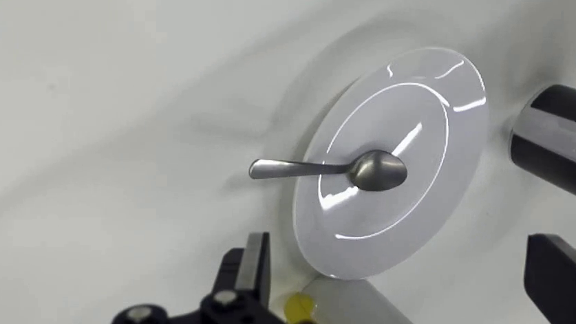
Comparing the round white plate near (466, 133) with the surface at (104, 12), the object at greater depth is the round white plate near (466, 133).
Comparing the silver metal spoon near (365, 170) with the surface at (260, 270), the object at greater depth is the silver metal spoon near (365, 170).
Comparing the surface at (309, 281) with the surface at (506, 157), the object at greater depth is the surface at (506, 157).
Comparing the surface at (299, 90) with the surface at (521, 7), the object at greater depth is the surface at (521, 7).
The estimated distance from the surface at (260, 270) to the silver metal spoon near (365, 170) is 218 millimetres.
The picture puts the surface at (293, 240) at a depth of 346 millimetres.
A straight line from the round white plate near (466, 133) to the surface at (293, 240) would be 171 millimetres long.
